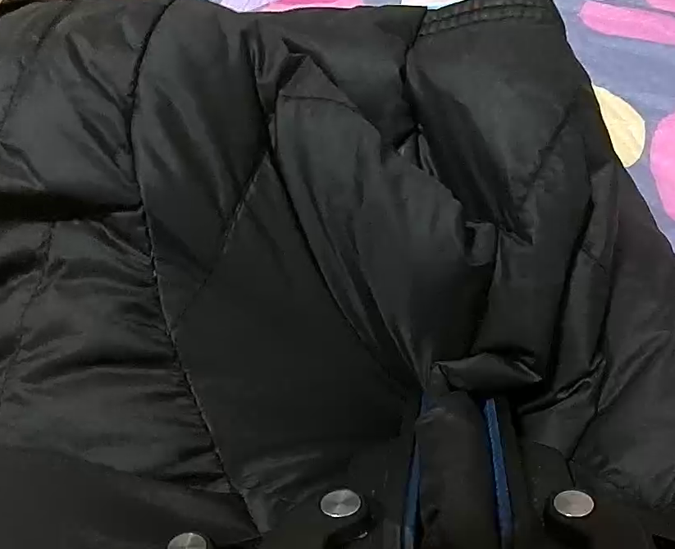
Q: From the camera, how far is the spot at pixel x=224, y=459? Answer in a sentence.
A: The spot at pixel x=224, y=459 sits about 12.8 centimeters away.
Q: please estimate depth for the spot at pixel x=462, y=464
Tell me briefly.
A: Roughly 9.2 centimeters.
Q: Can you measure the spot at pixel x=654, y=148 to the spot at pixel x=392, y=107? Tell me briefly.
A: About 14.0 centimeters, straight-line.
